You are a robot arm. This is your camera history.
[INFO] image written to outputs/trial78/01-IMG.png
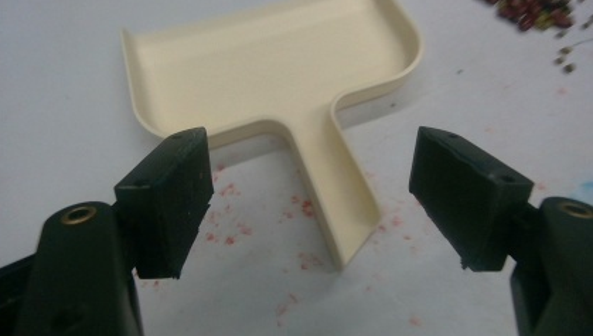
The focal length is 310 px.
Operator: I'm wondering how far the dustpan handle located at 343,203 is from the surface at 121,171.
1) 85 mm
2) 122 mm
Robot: 2
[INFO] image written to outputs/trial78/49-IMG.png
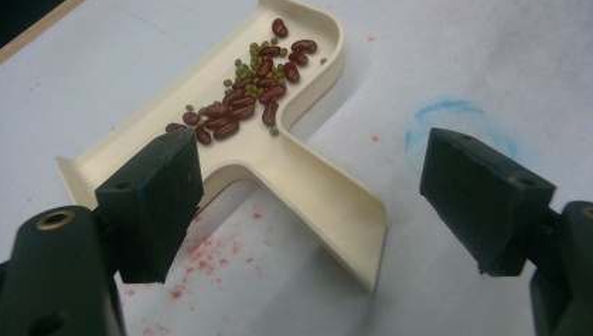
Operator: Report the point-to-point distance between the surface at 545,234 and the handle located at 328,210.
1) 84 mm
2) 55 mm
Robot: 1
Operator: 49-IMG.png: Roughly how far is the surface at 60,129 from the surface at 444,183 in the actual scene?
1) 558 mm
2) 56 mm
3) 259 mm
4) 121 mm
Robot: 3
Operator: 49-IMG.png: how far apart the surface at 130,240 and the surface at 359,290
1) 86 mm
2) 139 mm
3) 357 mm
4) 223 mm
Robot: 1
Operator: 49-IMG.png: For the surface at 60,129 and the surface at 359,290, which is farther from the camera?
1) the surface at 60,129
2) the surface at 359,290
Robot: 1
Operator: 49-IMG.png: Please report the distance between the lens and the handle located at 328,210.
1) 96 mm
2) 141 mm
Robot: 2
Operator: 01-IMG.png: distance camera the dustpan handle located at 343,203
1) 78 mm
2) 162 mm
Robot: 2
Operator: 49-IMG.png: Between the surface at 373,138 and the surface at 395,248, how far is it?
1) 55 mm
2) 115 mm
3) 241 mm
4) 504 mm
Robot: 1
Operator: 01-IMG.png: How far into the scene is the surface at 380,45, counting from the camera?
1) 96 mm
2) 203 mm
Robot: 2
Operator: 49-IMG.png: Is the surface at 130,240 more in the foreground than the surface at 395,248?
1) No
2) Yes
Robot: 2
